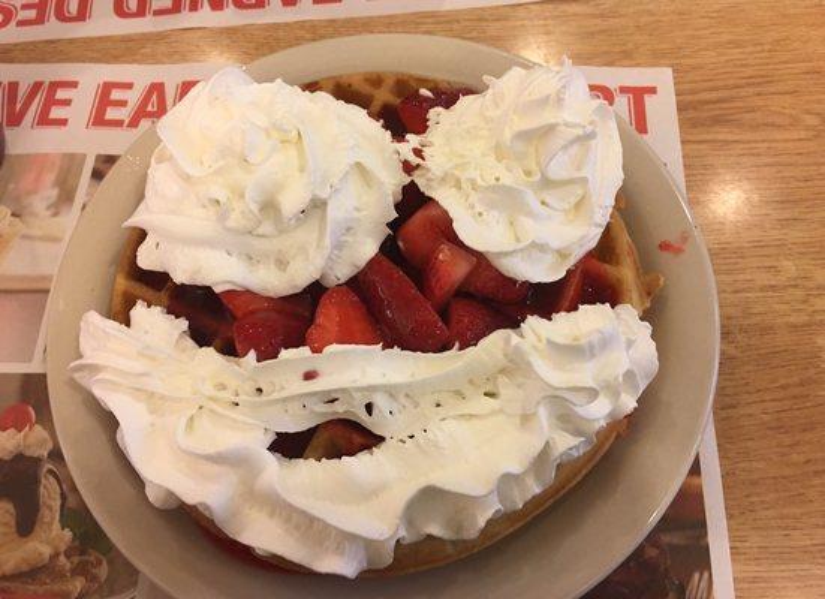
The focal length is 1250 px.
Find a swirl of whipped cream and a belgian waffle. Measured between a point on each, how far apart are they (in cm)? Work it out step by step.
Swirl of whipped cream: at (416, 408), depth ≈ 36.4 cm
Belgian waffle: at (219, 339), depth ≈ 39.8 cm
Difference across the image ≈ 6.6 cm
Depth difference = 39.8 - 36.4 = 3.4 cm
Distance = sqrt(difference across the image^2 + depth difference^2) = sqrt(6.6^2 + 3.4^2) = 7.4 cm
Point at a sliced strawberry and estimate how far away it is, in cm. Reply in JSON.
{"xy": [400, 307], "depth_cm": 38.4}
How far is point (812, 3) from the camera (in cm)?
53.9
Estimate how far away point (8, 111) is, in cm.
52.5
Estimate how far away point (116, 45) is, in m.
0.541
